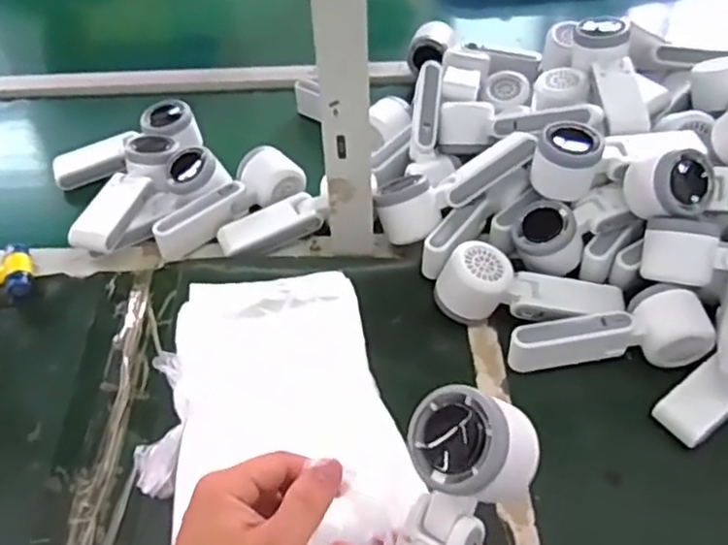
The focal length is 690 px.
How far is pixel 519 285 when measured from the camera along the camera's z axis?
61.5 cm

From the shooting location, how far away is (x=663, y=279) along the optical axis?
1.959 ft

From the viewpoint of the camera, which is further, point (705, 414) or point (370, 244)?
point (370, 244)

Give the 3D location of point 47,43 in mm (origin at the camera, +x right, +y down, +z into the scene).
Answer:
(-873, -633, 1892)

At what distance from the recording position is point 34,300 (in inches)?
26.22

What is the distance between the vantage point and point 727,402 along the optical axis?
1.761ft

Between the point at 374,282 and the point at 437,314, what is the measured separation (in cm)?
6.7

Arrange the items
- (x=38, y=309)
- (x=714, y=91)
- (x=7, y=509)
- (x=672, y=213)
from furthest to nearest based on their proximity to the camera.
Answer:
(x=714, y=91) > (x=38, y=309) > (x=672, y=213) > (x=7, y=509)

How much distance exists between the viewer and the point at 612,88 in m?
0.697

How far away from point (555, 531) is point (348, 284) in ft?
0.832

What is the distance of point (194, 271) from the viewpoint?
66.0 cm

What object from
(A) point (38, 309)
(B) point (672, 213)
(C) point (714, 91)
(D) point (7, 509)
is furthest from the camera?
(C) point (714, 91)

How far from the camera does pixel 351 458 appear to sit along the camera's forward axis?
502 mm

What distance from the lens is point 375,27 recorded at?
2.039m

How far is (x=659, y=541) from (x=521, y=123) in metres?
0.398

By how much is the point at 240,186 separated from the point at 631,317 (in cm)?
39.6

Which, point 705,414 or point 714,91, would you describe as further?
point 714,91

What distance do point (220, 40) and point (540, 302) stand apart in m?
2.114

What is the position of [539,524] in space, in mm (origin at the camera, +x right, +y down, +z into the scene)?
(128, 184, 502)

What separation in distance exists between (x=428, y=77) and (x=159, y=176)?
1.007ft

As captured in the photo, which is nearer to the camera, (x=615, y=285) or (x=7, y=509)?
(x=7, y=509)

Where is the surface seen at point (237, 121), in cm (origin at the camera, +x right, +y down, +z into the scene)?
(-16.2, -19.3, 87.9)

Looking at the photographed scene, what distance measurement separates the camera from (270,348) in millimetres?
554
